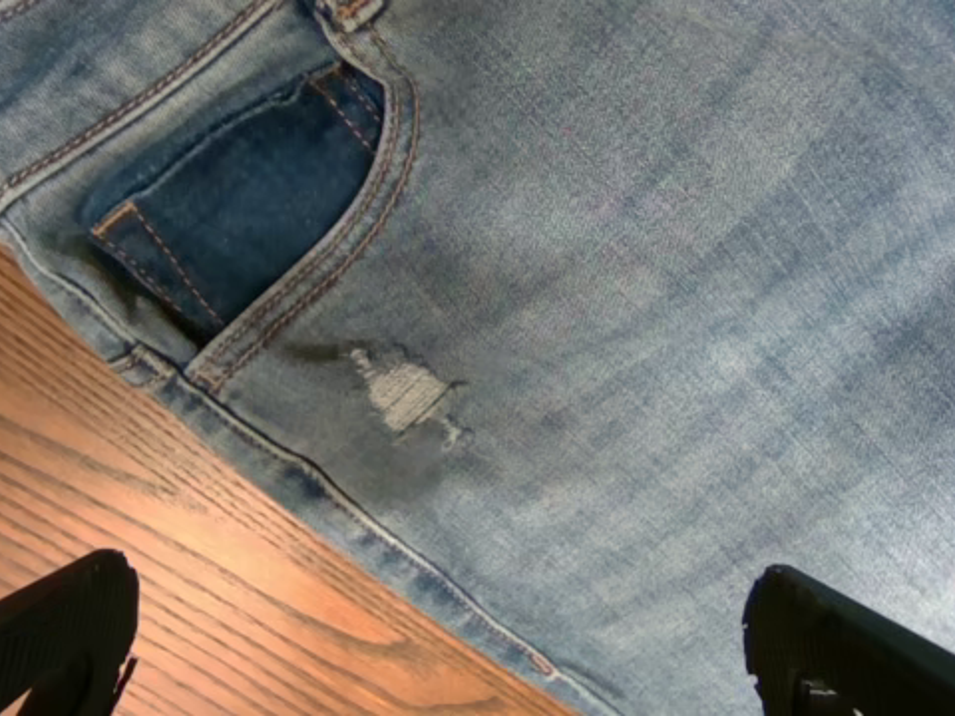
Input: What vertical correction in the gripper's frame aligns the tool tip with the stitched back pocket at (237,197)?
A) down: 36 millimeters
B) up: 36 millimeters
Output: B
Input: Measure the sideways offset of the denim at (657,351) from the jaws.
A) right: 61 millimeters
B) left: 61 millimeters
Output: A
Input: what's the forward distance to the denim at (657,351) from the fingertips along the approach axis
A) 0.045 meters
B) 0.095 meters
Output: B
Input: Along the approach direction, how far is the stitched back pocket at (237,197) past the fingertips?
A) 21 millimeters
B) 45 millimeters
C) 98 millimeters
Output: C
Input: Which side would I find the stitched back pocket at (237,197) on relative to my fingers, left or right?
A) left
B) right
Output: A
